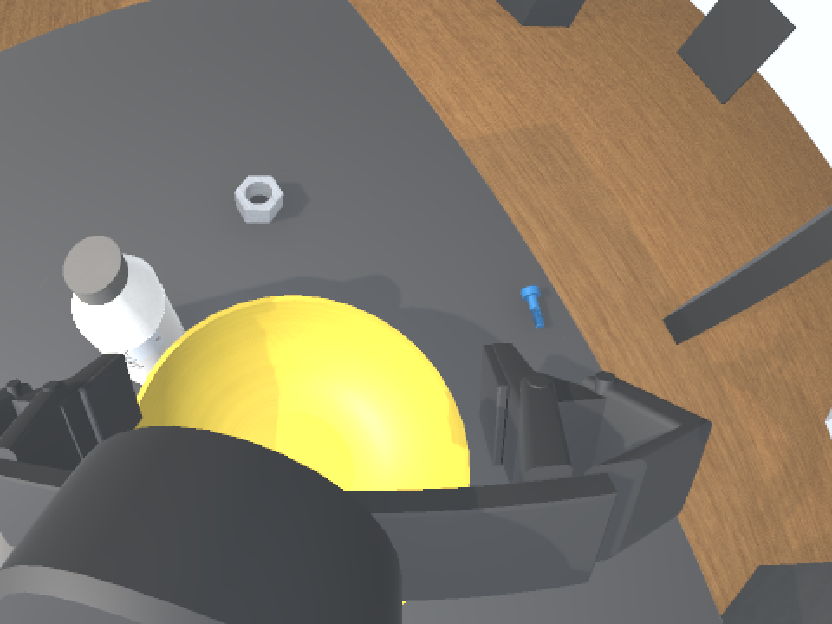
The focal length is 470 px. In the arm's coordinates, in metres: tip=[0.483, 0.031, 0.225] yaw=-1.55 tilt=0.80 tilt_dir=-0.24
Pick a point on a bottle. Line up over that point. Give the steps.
Bottle: pixel (120, 304)
Spot straight below the gripper: (288, 453)
Error right in the picture: about -0.086 m
Error up in the picture: about 0.053 m
Picture right, in the arm's axes = (cos(yaw), sin(yaw)) = (cos(-1.55), sin(-1.55)) = (0.021, -1.000)
Picture up, in the arm's axes = (-sin(yaw), cos(yaw)) = (1.000, 0.021)
Move = error right * picture right + error up * picture up = -0.086 * (0.021, -1.000) + 0.053 * (1.000, 0.021) = (0.051, 0.087) m
Target = tip + move = (0.483, 0.031) + (0.051, 0.087) = (0.534, 0.118) m
Distance to move = sqrt(0.051^2 + 0.087^2) = 0.101 m
Lined up already (within 0.02 m)? 0.101 >= 0.02, so no
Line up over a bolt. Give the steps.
Bolt: pixel (533, 304)
Spot straight below the gripper: (288, 453)
Error right in the picture: about 0.180 m
Error up in the picture: about 0.113 m
Picture right, in the arm's axes = (cos(yaw), sin(yaw)) = (cos(-1.55), sin(-1.55)) = (0.021, -1.000)
Picture up, in the arm's axes = (-sin(yaw), cos(yaw)) = (1.000, 0.021)
Move = error right * picture right + error up * picture up = 0.180 * (0.021, -1.000) + 0.113 * (1.000, 0.021) = (0.117, -0.178) m
Target = tip + move = (0.483, 0.031) + (0.117, -0.178) = (0.600, -0.147) m
Distance to move = sqrt(0.117^2 + (-0.178)^2) = 0.213 m
Lined up already (within 0.02 m)? 0.213 >= 0.02, so no
